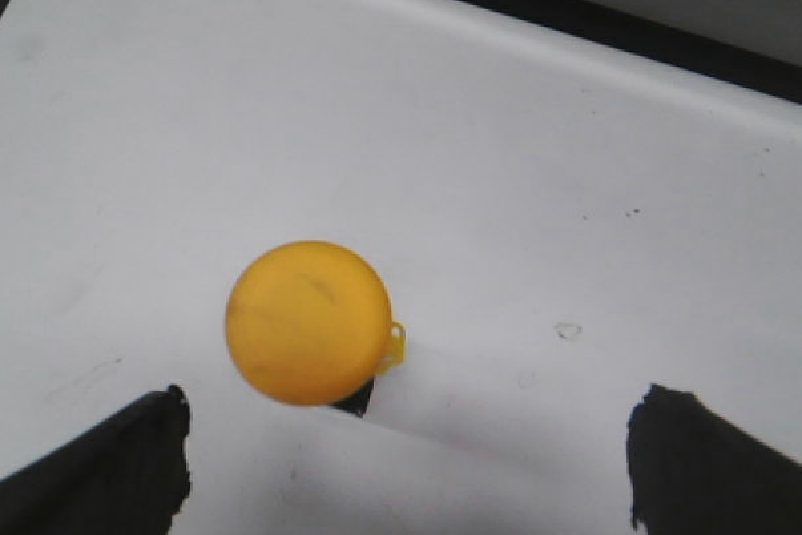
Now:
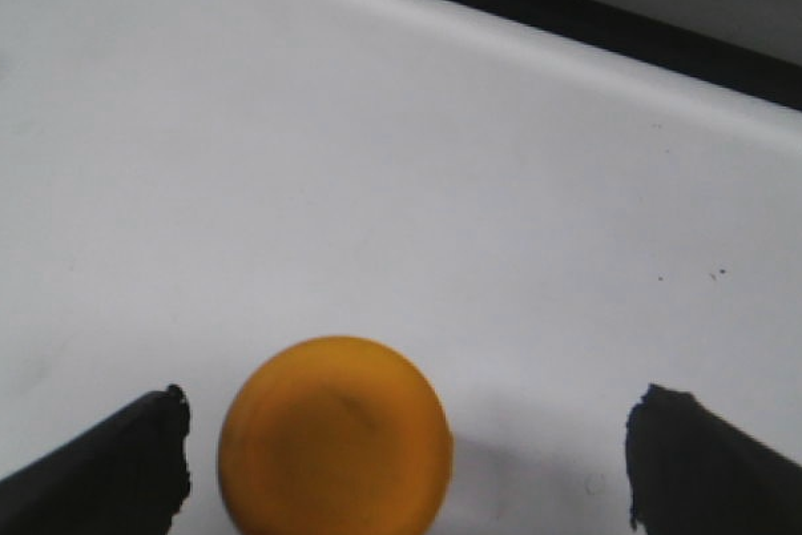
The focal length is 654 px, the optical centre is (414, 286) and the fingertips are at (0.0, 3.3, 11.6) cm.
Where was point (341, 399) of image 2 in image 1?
[311, 281]
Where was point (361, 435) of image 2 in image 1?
[326, 307]
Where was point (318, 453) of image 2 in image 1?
[296, 318]
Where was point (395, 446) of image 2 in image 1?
[351, 314]
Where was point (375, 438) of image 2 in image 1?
[335, 308]
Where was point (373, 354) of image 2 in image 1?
[334, 251]
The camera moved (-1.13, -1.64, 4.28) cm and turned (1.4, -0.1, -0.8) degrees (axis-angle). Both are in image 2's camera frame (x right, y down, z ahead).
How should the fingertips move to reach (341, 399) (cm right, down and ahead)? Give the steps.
Match in image 1: (311, 281)
Lens distortion: small
Without the rotation = (311, 281) rotated by (-1.4, 0.1, 0.8) degrees = (312, 296)
Shift in y = 296 - 399 = -103 px
Pixels from centre = 296 - 286 = 10 px
Depth = (focal length * move down - pixels from centre * move ahead) / shift = (654 * (-1.64) - 10 * 4.28) / (-103) = (-1072.56 - 42.8) / (-103) = -1115.36 / (-103) = 10.8 cm
Right of the camera = (x - centre x) * depth / focal length = (341 - 414) * 10.8 / 654 = -1.2 cm
Down from the camera = (y - centre y) * depth / focal length = (399 - 286) * 10.8 / 654 = 1.9 cm
From the fingertips = (right, down, depth) - fingertips = (-1.2, 1.9, 10.8) - (0.0, 3.3, 11.6) = (-1.2, -1.4, -0.8) cm
Between the fingers? maybe
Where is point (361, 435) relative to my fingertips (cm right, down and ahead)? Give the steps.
Match in image 1: (326, 307)
Lens distortion: small
Without the rotation = (326, 307) rotated by (-1.4, 0.1, 0.8) degrees = (327, 322)
Shift in y = 322 - 435 = -113 px
Pixels from centre = 322 - 286 = 36 px
Depth = (focal length * move down - pixels from centre * move ahead) / shift = (654 * (-1.64) - 36 * 4.28) / (-113) = (-1072.56 - 154.08) / (-113) = -1226.64 / (-113) = 10.9 cm
Right of the camera = (x - centre x) * depth / focal length = (361 - 414) * 10.9 / 654 = -0.9 cm
Down from the camera = (y - centre y) * depth / focal length = (435 - 286) * 10.9 / 654 = 2.5 cm
From the fingertips = (right, down, depth) - fingertips = (-0.9, 2.5, 10.9) - (0.0, 3.3, 11.6) = (-0.9, -0.8, -0.7) cm
Between the fingers? maybe
